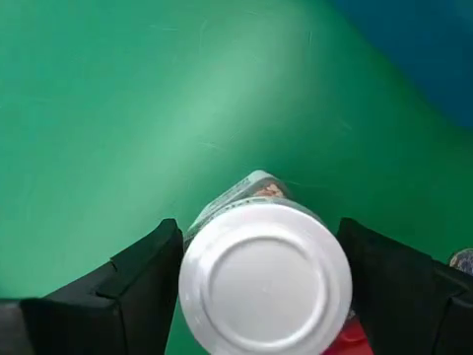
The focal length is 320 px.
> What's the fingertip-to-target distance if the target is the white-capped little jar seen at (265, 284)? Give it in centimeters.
2.7 cm
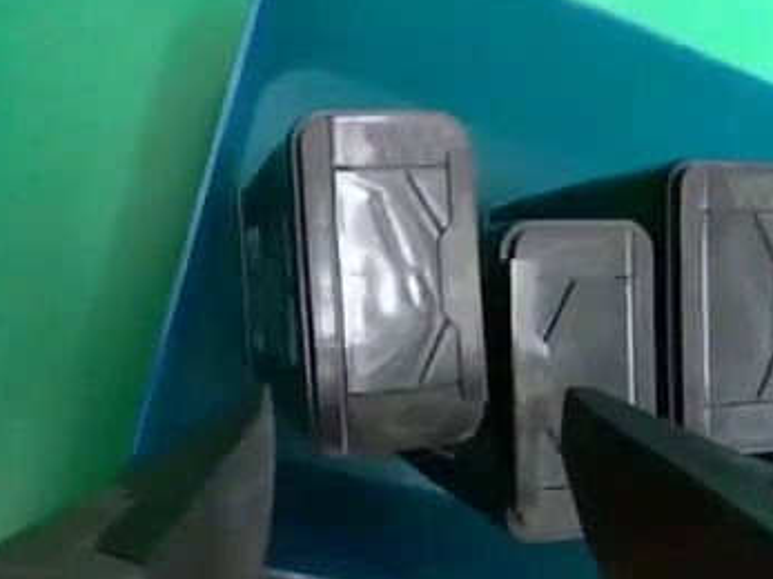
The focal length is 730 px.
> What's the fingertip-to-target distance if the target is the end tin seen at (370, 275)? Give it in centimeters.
2.5 cm
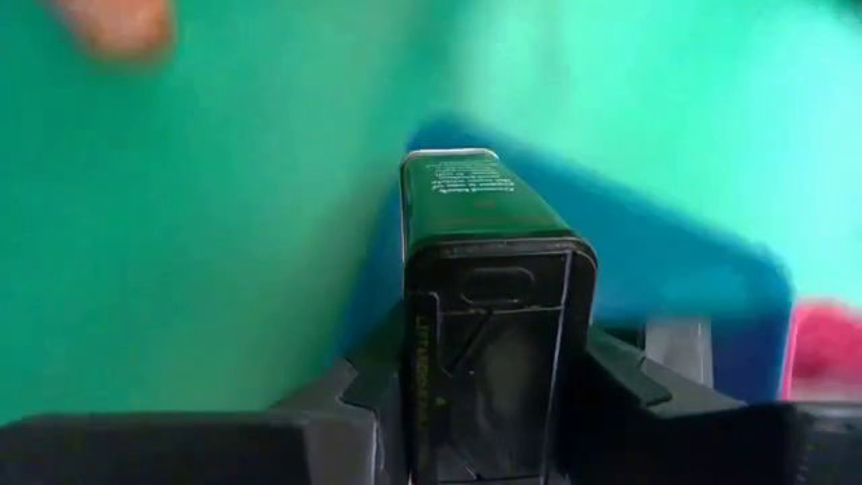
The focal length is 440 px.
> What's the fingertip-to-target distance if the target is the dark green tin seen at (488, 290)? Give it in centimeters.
4.1 cm
